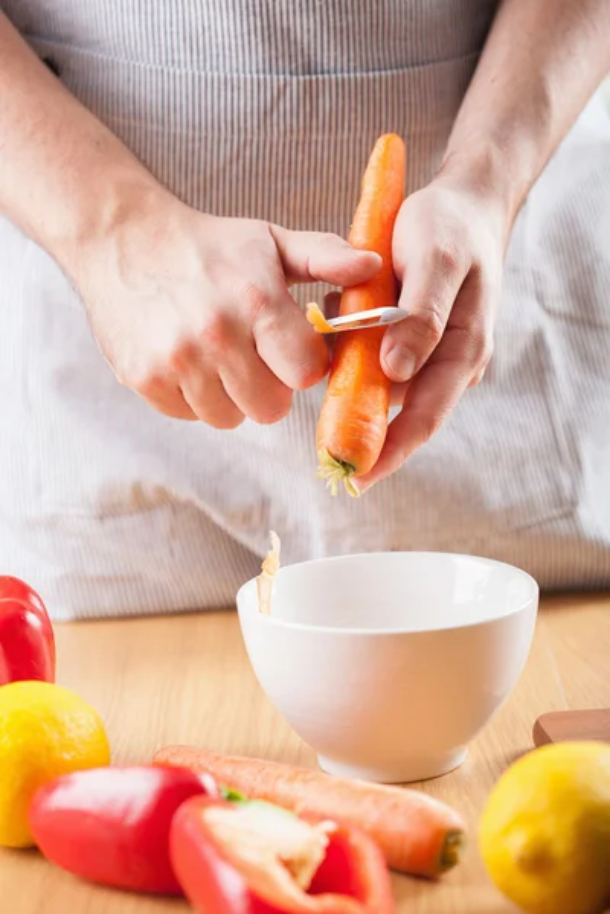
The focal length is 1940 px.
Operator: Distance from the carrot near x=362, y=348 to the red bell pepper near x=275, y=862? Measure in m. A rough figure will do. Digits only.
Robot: 0.30
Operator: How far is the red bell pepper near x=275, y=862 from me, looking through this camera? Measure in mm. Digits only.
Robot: 794
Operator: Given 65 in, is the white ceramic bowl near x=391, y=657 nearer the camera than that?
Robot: Yes.
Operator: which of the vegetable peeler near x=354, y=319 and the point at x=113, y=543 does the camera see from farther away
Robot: point at x=113, y=543
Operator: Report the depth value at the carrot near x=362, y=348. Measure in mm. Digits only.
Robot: 991
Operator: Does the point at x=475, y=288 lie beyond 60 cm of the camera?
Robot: Yes.
